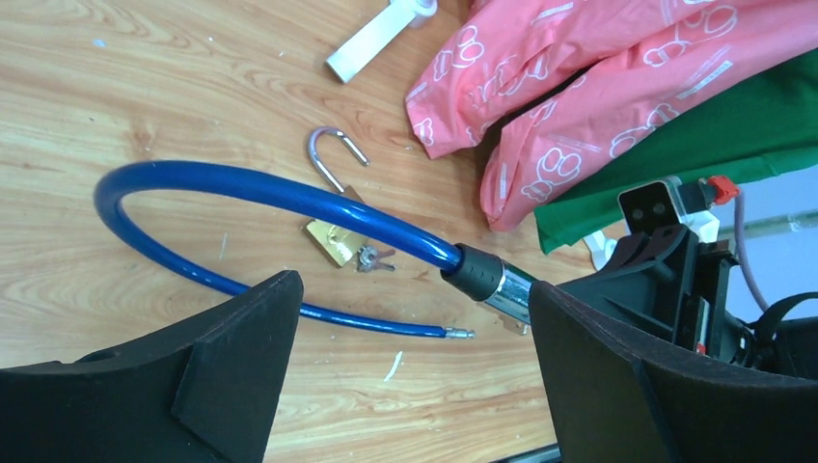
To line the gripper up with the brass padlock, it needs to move 7.5 cm left.
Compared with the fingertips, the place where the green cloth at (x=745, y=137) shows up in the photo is higher.
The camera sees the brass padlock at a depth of 38.1 cm.
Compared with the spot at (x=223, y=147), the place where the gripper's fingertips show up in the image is lower.
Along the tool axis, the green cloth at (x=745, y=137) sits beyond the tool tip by 18.9 cm.
